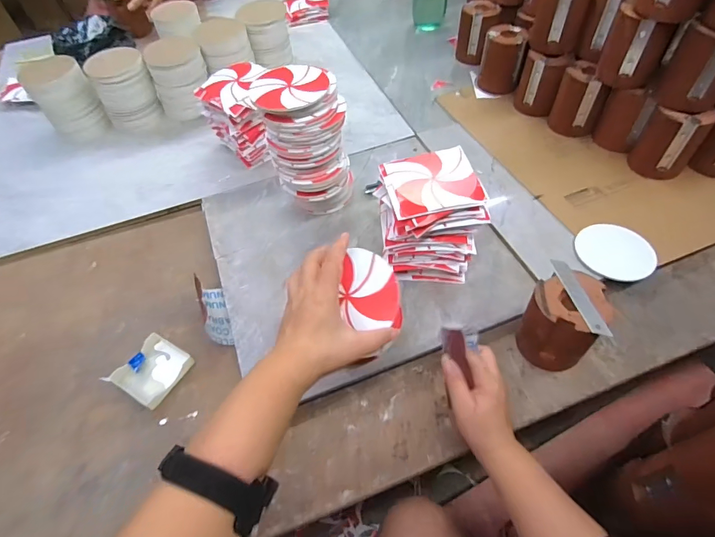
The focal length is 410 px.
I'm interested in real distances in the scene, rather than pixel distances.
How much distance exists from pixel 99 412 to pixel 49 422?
0.061 meters

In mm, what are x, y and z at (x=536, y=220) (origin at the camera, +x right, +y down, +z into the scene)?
(268, -72, 621)

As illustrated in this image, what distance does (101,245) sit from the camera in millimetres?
669

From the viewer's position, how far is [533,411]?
0.469 metres

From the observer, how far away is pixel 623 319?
540 mm

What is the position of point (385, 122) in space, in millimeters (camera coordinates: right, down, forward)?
(54, -280, 798)

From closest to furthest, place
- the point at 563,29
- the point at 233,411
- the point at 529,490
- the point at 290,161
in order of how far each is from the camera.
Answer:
the point at 233,411
the point at 529,490
the point at 290,161
the point at 563,29

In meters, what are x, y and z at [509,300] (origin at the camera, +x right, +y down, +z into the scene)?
(0.197, 0.042, 0.539)

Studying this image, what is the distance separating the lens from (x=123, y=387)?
51.6cm

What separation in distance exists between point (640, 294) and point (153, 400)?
631mm

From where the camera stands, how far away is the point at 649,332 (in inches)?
20.35

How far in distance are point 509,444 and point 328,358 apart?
8.03 inches

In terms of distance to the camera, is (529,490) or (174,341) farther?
(174,341)

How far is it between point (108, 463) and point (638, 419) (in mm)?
712

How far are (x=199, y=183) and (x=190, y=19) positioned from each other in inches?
18.61

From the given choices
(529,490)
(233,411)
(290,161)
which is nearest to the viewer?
(233,411)

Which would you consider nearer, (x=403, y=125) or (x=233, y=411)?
(x=233, y=411)

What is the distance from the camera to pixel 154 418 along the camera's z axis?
498 mm

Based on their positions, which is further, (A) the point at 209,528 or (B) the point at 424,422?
(B) the point at 424,422

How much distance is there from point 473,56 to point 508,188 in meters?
0.380

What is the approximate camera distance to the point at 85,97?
780mm

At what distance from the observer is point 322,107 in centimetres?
51.3

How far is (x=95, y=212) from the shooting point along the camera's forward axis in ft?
2.321
